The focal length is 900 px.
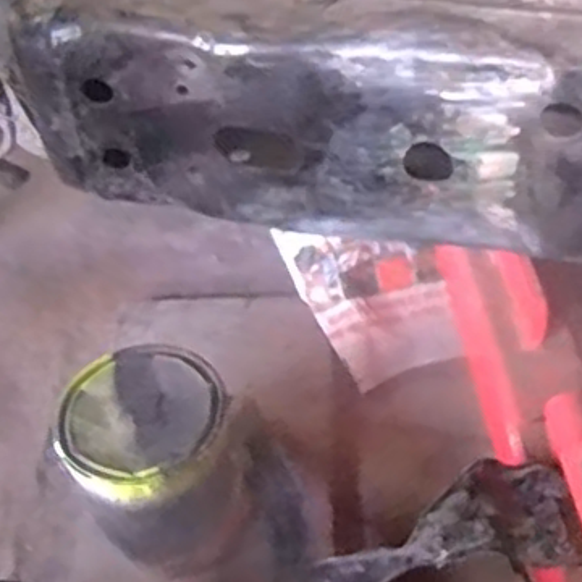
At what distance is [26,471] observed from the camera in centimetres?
110.0

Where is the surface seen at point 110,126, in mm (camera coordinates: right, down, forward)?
(-89, -80, 459)

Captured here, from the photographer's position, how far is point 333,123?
0.414 m

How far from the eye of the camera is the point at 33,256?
4.306 ft

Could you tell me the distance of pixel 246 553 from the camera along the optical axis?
0.952 m

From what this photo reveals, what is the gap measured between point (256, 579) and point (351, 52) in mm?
692

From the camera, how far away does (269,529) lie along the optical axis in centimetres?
94.7

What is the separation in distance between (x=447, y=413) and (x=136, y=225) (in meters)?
0.566

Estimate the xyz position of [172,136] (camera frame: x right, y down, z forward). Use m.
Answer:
(-0.058, -0.075, 0.452)

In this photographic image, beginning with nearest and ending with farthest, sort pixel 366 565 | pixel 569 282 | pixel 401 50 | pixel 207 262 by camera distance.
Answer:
pixel 401 50 → pixel 366 565 → pixel 569 282 → pixel 207 262

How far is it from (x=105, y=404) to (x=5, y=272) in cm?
49.0

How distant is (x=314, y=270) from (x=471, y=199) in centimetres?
73.1

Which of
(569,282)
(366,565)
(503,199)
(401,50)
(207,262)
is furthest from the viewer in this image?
(207,262)

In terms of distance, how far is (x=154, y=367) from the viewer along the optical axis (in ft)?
2.928

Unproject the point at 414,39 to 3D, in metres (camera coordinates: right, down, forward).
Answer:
(0.052, -0.105, 0.387)

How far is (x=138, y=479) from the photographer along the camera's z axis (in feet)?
2.652

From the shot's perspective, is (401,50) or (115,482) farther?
(115,482)

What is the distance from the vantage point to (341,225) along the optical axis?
0.462 meters

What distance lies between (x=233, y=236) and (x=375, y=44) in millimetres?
982

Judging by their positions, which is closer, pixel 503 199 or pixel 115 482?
pixel 503 199

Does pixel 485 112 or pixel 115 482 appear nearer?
pixel 485 112

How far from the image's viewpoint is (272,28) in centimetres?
40.1

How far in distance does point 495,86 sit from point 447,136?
0.034m
